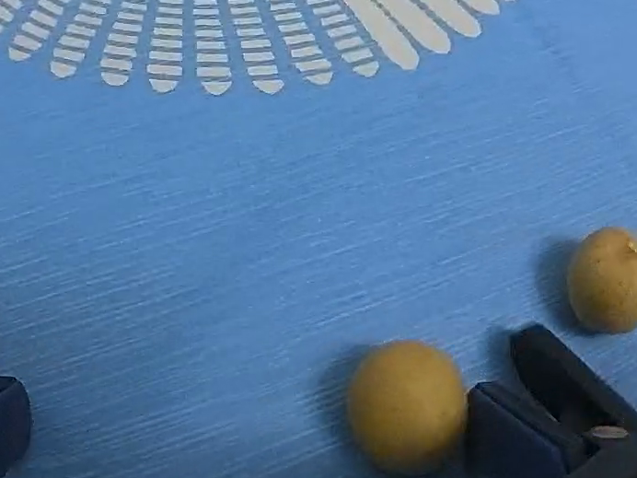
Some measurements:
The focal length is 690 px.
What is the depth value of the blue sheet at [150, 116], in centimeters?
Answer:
19.0
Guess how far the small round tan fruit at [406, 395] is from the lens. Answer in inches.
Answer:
5.4
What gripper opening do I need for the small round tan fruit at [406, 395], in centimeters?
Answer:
2.6
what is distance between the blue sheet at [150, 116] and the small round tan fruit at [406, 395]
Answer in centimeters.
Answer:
10.4
